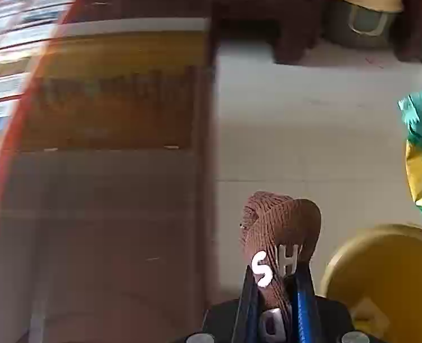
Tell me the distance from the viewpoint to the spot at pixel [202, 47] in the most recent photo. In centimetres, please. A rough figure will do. Approximately 32 centimeters.
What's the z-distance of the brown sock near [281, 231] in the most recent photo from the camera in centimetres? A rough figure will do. I'd say 11 centimeters.
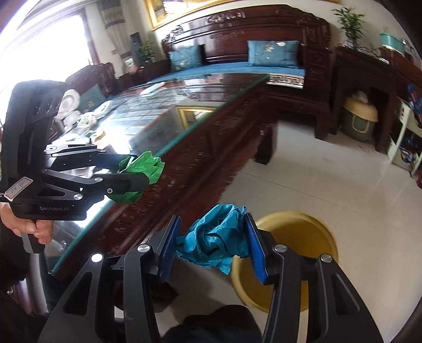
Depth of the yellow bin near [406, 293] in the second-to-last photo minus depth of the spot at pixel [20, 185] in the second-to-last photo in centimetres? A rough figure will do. It's 34 centimeters deeper.
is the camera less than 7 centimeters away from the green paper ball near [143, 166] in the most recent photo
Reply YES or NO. NO.
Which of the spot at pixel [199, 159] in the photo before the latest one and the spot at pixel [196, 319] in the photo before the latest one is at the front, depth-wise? The spot at pixel [196, 319] in the photo before the latest one is closer.
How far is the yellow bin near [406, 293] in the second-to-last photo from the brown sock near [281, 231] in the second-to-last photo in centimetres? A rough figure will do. Around 59 centimeters, point to point.
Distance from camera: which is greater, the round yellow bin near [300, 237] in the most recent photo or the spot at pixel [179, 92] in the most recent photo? The spot at pixel [179, 92] in the most recent photo, by depth.
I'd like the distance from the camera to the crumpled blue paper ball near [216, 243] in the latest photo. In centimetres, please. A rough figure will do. I'd estimate 9 centimeters.
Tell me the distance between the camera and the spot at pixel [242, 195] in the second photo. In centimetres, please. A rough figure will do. Estimated at 81 centimeters.
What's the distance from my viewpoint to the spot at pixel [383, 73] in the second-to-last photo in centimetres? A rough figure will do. The camera is 126 centimeters from the spot at pixel [383, 73] in the second-to-last photo.
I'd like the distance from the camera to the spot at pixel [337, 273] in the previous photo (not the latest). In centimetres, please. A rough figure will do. It's about 52 centimeters away.
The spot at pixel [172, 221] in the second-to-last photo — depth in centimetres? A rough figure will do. Approximately 20 centimeters.
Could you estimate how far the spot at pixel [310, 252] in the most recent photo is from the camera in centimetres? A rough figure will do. Depth: 41 centimeters.
